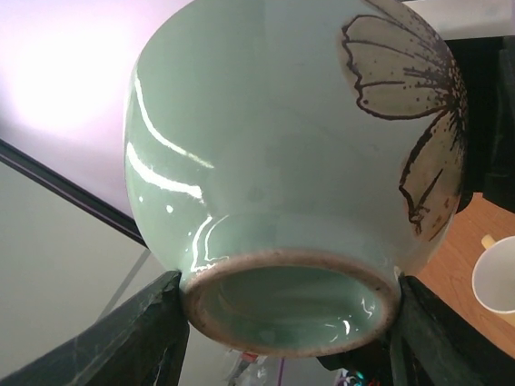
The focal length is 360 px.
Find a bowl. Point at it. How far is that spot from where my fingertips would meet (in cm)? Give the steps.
Where the fingertips would meet: pixel (292, 287), depth ≈ 9.6 cm
Bowl: pixel (279, 132), depth ≈ 7.8 cm
Ahead = object depth − fingertip depth = 7.8 − 9.6 = -1.8 cm
Right of the fingertips ≈ -0.3 cm
Down from the fingertips ≈ -4.0 cm
Distance = √(ahead² + right² + down²) = √((-1.8)² + (-0.3)² + (-4.0)²) = 4.4 cm
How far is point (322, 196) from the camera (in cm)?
7.8
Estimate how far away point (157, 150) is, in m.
0.088
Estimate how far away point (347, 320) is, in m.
0.096
